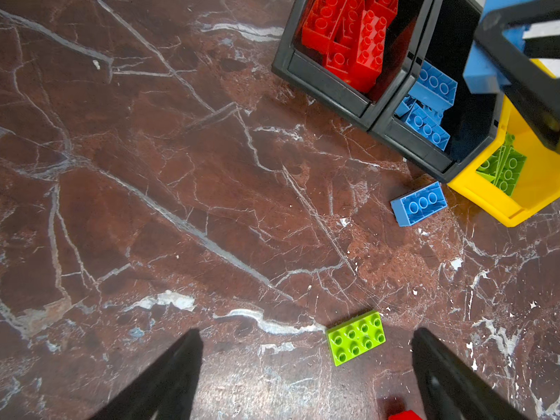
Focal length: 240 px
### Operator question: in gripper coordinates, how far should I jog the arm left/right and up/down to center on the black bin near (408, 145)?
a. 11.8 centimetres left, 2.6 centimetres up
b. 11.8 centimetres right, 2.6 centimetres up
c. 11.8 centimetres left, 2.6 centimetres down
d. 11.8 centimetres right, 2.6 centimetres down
b

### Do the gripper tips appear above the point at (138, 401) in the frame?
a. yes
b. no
a

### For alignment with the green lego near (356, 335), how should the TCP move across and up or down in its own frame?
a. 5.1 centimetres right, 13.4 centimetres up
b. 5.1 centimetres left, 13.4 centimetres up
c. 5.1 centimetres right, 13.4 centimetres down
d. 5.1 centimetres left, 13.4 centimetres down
c

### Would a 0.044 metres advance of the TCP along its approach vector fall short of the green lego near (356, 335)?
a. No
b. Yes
b

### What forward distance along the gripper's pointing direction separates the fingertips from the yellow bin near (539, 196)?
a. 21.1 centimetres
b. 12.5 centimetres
a

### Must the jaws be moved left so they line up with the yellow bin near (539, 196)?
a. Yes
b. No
b

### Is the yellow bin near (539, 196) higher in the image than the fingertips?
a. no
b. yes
b

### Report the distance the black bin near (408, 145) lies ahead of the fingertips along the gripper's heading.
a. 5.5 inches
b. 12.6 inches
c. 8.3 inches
c

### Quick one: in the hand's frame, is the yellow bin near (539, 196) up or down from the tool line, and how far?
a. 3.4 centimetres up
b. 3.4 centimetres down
b

